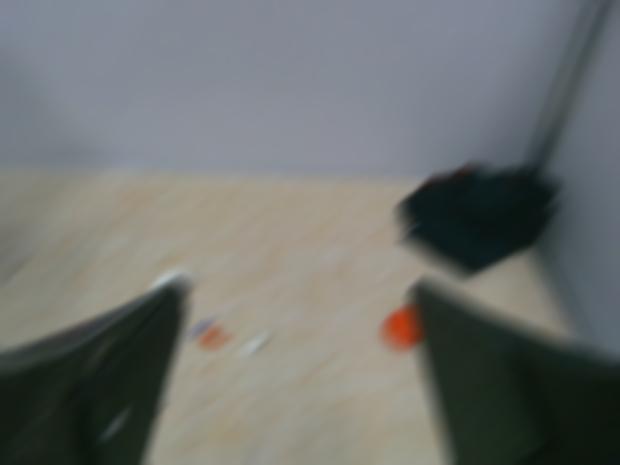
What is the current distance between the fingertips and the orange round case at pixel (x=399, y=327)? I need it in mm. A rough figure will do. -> 332
